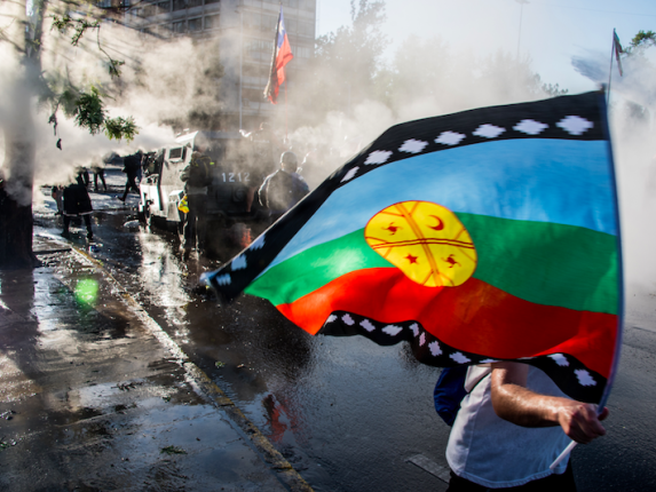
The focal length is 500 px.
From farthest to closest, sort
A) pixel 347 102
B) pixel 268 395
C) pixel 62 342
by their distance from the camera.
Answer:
pixel 347 102 > pixel 62 342 > pixel 268 395

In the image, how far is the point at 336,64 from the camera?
45.5 m

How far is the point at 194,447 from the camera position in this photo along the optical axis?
3.20m

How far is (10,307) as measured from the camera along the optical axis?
6.12 meters

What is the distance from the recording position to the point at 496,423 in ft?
5.62

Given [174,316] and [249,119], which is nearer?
[174,316]

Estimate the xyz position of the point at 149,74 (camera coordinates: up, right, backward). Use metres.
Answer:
(4.60, -4.79, -13.61)

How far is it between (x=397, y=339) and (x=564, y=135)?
884mm

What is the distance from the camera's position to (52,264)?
8551 mm

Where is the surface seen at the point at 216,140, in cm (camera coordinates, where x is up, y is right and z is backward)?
(257, -269, -1225)

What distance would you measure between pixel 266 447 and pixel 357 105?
3378 cm

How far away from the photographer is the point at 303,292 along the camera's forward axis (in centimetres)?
199

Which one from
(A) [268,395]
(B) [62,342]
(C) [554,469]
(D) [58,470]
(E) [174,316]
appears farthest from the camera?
(E) [174,316]

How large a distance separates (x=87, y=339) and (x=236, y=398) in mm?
2044

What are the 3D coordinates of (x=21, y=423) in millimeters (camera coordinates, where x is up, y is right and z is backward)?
(-1211, -2085, -3475)

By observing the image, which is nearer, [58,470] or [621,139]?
[58,470]

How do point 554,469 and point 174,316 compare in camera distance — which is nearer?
point 554,469

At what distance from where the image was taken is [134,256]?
31.7 ft

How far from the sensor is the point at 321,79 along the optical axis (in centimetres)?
4426

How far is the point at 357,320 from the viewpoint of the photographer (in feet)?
6.23

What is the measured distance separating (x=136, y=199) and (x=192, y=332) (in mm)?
15752

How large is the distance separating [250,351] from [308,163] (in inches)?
466

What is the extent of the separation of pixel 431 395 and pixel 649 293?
522 cm
